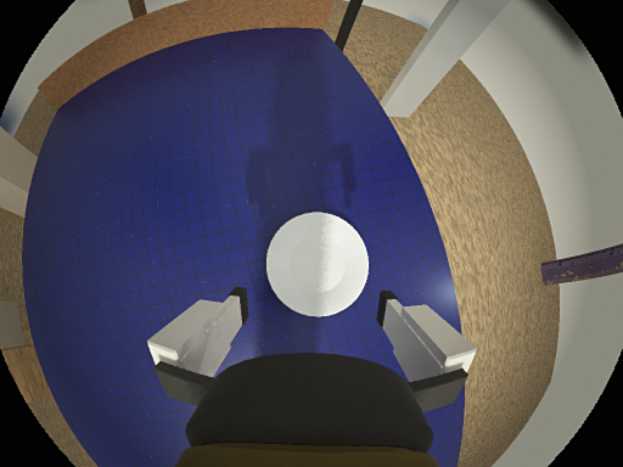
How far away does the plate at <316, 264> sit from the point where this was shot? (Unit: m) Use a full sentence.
The plate at <316, 264> lies at roughly 0.280 meters from the camera.
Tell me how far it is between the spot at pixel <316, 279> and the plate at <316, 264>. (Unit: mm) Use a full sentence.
As the crow flies, the spot at pixel <316, 279> to the plate at <316, 264> is 20 millimeters.
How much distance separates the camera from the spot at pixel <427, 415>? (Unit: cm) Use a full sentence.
The spot at pixel <427, 415> is at a depth of 25.8 centimeters.
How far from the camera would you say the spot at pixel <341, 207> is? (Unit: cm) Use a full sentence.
The range from the camera to the spot at pixel <341, 207> is 31.0 centimeters.
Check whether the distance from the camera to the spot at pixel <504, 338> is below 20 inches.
No.
